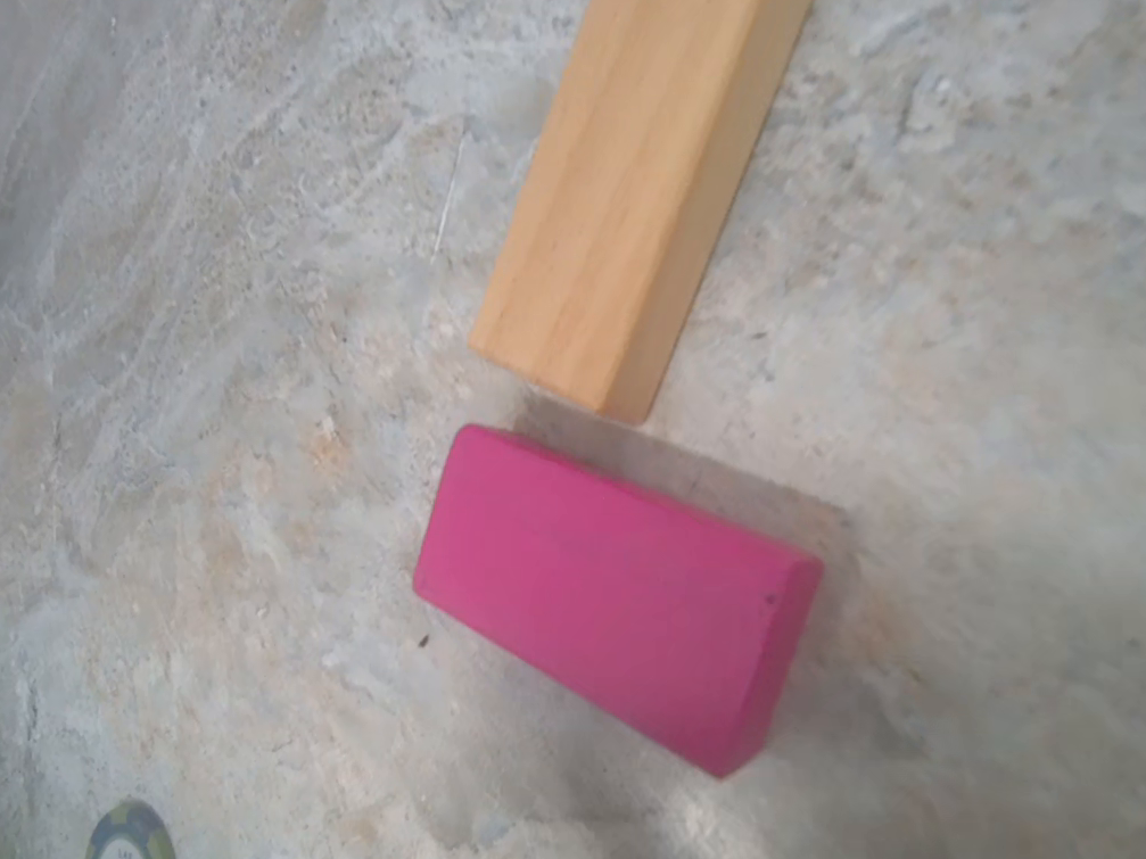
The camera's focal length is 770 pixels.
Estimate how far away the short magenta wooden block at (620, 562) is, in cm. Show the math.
Actual size ≈ 2.9 cm
Opposite edges: (569, 689), (650, 489)
Size in the image = sqrt((650 - 569)^2 + (689 - 489)^2) = 216 px
Distance = focal length * actual size / size in the image = 770 * 2.9 / 216 = 10.3 cm
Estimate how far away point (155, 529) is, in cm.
20.2
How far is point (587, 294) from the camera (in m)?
0.116
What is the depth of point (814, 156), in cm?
11.4
